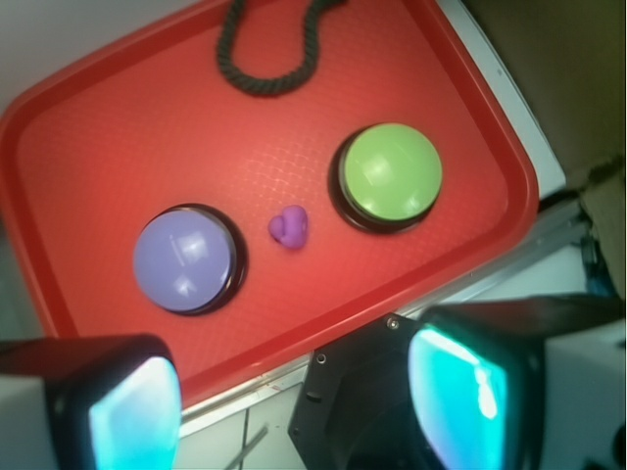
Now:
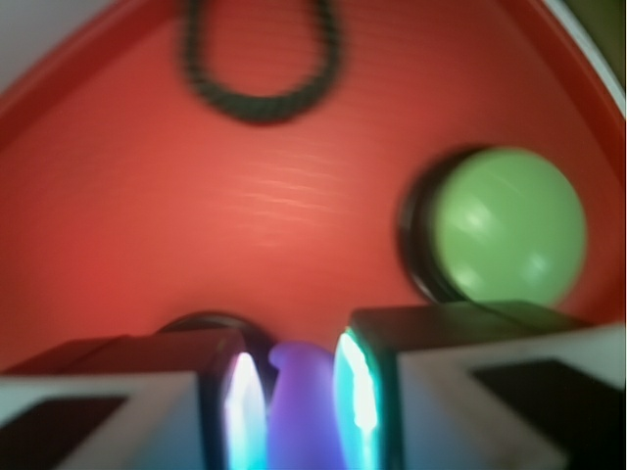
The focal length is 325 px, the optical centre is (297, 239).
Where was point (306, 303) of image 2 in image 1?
[264, 209]
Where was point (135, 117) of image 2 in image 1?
[183, 77]
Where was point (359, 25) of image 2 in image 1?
[332, 48]
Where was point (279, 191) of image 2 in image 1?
[262, 138]
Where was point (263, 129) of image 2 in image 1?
[259, 99]
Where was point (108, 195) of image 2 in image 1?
[155, 121]
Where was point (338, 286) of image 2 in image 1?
[286, 203]
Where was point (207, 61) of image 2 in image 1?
[234, 53]
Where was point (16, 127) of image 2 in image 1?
[104, 68]
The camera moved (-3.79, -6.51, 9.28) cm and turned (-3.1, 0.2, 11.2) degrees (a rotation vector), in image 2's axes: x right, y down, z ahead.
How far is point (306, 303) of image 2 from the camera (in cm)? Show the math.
Same point in image 1: (264, 209)
Lens distortion: small
Corrected for the turn = (264, 209) rotated by (3.1, -0.2, -11.2) degrees = (256, 198)
Shift in y = 198 - 303 = -105 px
Pixels from centre = 198 - 239 = -41 px
Depth = (focal length * move down - pixels from centre * move ahead) / shift = (325 * (-6.51) - (-41) * 9.28) / (-105) = (-2115.75 - (-380.48)) / (-105) = -1735.27 / (-105) = 16.5 cm
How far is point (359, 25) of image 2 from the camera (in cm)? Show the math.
Same point in image 1: (332, 48)
Lens distortion: too large to triangulate
Depth: about 16.9 cm
